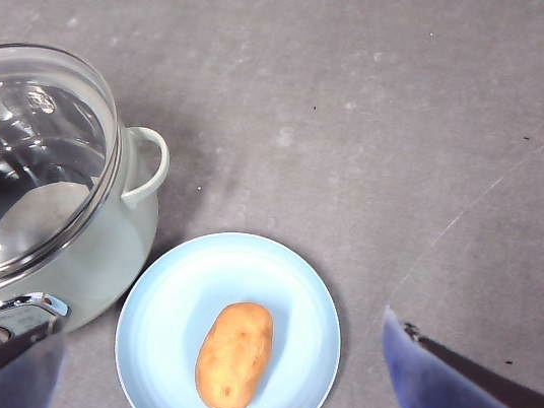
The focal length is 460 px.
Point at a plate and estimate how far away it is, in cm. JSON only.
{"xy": [300, 294], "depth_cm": 43.5}
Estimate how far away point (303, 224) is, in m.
0.476
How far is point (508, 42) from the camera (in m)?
0.547
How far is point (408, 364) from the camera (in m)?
0.098
